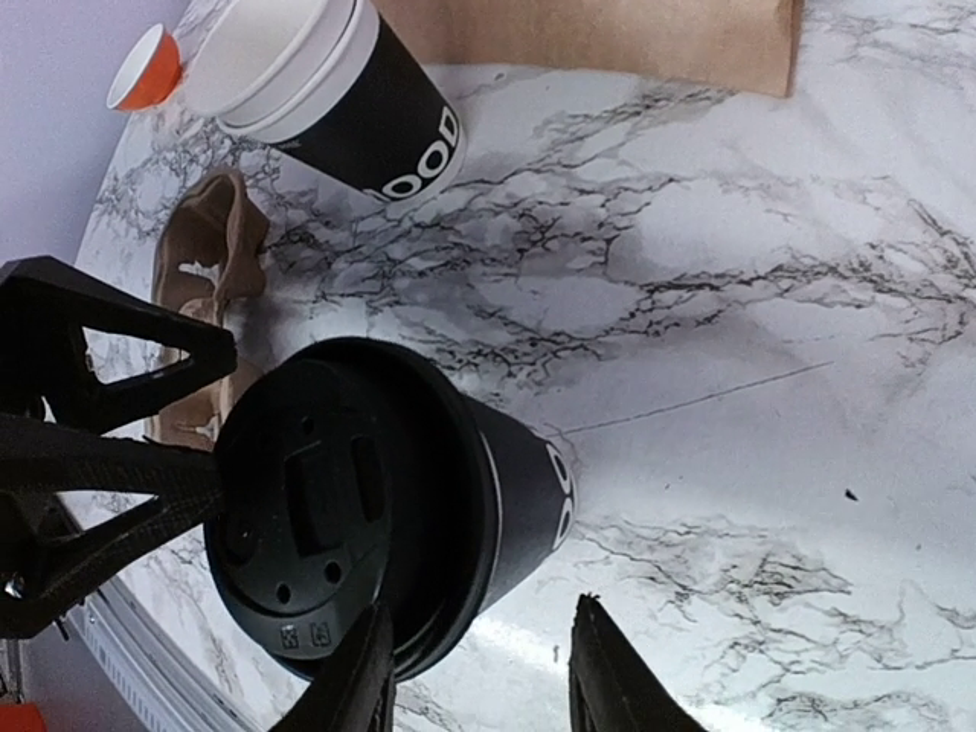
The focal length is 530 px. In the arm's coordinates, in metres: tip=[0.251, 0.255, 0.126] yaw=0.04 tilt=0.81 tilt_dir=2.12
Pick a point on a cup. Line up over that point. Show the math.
Cup: pixel (385, 487)
Going straight down, the gripper lands at: (614, 551)
Gap right in the picture ≈ -0.016 m
Gap up in the picture ≈ 0.028 m
Picture right, in the arm's axes = (cos(yaw), sin(yaw)) = (cos(0.04), sin(0.04)) = (0.999, 0.040)
Picture up, in the arm's axes = (-sin(yaw), cos(yaw)) = (-0.040, 0.999)
Move = gap right × picture right + gap up × picture up = -0.016 × (0.999, 0.040) + 0.028 × (-0.040, 0.999) = (-0.017, 0.027) m
New position = tip + move = (0.251, 0.255) + (-0.017, 0.027) = (0.234, 0.282) m
Length of the move = √((-0.017)² + 0.027²) = 0.032 m
Lined up already (within 0.02 m)? 0.032 ≥ 0.02, so no
